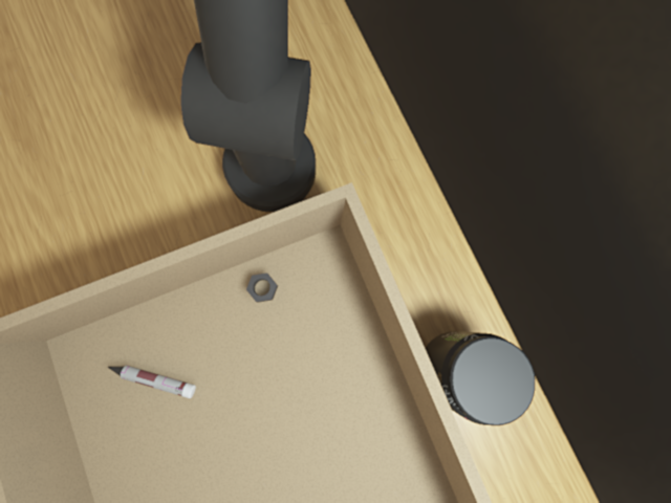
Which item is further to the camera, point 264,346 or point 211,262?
point 264,346

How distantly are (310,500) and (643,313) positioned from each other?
446mm

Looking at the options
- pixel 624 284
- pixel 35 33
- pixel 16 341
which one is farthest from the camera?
pixel 35 33

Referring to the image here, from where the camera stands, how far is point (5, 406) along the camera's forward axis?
403mm

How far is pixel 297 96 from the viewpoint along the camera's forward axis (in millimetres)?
339

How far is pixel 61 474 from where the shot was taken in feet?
1.439

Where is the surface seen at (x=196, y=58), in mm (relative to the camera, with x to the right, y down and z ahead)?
(-112, -156, 342)

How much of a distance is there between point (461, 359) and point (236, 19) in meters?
0.339

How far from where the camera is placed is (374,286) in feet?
1.516

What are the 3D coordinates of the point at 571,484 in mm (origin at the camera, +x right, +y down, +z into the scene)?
(277, 274, 495)

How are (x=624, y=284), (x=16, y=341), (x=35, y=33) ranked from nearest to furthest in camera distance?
(x=16, y=341) → (x=624, y=284) → (x=35, y=33)

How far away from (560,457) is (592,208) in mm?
300

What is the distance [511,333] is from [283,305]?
11.16 inches

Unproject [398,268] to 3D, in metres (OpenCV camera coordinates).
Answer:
(0.080, 0.022, 0.532)

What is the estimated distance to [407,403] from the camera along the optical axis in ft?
1.645

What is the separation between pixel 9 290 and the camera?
510 mm

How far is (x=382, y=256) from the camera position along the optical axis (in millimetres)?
412

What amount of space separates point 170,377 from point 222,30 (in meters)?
0.382

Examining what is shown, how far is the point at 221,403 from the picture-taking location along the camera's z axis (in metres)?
0.494

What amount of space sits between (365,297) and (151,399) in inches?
10.96

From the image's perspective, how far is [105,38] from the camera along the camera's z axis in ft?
1.878

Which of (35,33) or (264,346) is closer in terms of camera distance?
(264,346)
